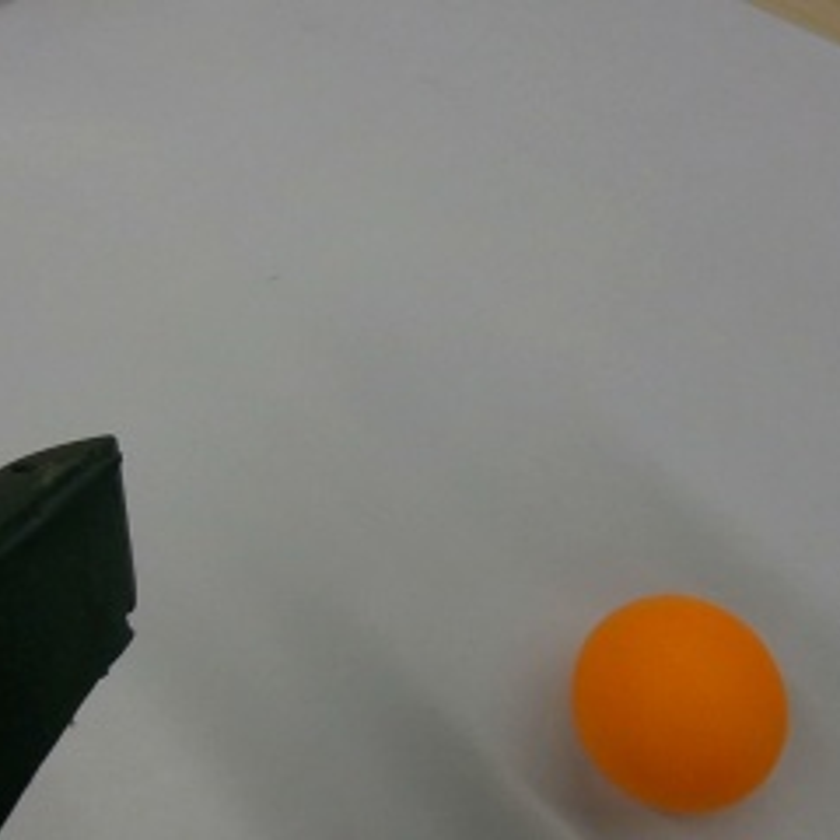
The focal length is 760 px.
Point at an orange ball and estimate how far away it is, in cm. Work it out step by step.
Position in the image: (680, 691)
Opposite edges: (575, 703), (785, 703)
Size in the image = 785 - 575 = 210 px
Real size ≈ 3.8 cm
Distance = focal length · real size / size in the image = 760 · 3.8 / 210 = 13.8 cm
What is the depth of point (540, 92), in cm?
27.8
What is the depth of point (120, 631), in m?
0.081
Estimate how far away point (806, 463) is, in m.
0.201
